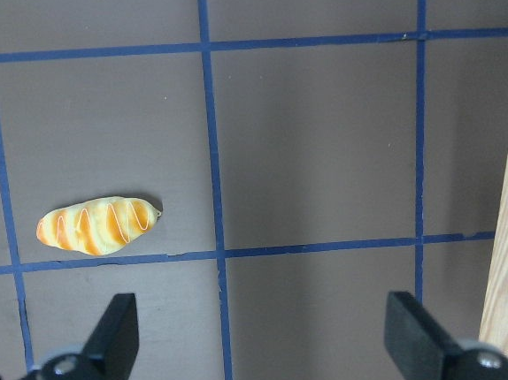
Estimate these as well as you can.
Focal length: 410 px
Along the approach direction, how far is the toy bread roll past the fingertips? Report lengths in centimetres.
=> The fingertips would come level with the toy bread roll after a forward move of 27.8 cm.
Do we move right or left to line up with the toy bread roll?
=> Measured against the claw, the toy bread roll lies left.
